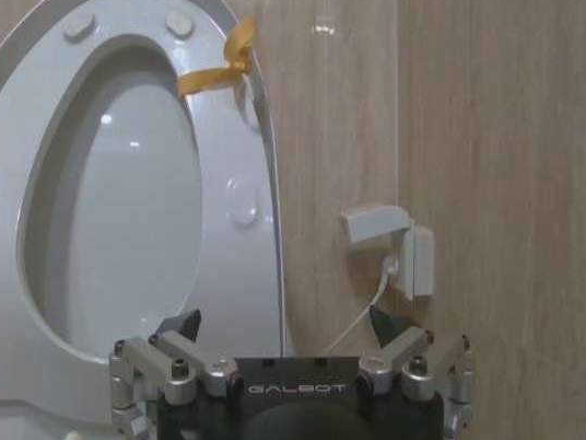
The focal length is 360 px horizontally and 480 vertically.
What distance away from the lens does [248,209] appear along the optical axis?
366mm

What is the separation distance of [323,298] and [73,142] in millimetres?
481

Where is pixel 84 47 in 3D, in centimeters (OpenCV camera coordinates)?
(-26.6, -16.5, 43.4)

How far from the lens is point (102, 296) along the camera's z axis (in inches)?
17.01

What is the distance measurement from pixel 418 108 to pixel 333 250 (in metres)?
0.271

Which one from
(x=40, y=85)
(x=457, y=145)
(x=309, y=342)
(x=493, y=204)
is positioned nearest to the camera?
(x=40, y=85)

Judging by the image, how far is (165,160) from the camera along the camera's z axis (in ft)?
1.509

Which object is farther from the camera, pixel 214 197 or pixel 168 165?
pixel 168 165

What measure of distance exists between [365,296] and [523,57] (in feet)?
1.334

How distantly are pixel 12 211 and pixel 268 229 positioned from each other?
0.938 ft

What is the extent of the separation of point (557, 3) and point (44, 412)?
67.1 centimetres

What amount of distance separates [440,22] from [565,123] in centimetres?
31.8

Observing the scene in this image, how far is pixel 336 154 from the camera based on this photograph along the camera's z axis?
736 millimetres

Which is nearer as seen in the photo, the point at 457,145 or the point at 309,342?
the point at 457,145

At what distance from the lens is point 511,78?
1.545ft

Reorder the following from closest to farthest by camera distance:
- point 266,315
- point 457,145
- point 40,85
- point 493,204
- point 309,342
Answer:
1. point 266,315
2. point 40,85
3. point 493,204
4. point 457,145
5. point 309,342

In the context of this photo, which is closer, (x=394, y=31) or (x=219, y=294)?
(x=219, y=294)

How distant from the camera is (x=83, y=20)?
1.431ft

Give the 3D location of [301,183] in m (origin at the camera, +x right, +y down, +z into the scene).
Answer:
(0.017, -0.057, 0.727)

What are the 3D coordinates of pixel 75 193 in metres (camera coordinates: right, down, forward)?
(-0.280, -0.026, 0.440)

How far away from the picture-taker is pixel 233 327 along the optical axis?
1.128 ft

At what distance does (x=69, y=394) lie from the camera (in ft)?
1.227

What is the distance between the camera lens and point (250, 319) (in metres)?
0.343
